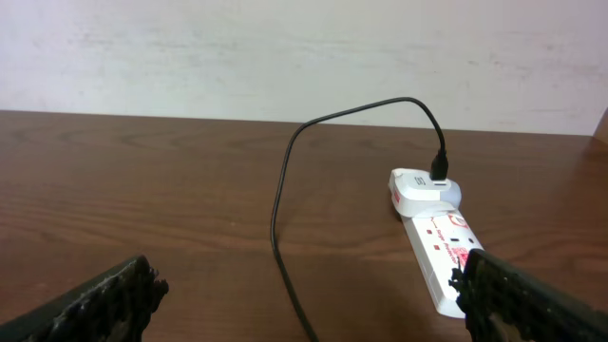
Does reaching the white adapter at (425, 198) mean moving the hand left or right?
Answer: Right.
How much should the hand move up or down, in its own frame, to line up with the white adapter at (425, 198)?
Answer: 9.3 centimeters down.
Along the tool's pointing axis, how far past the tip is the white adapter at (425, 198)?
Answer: 21.5 centimeters.
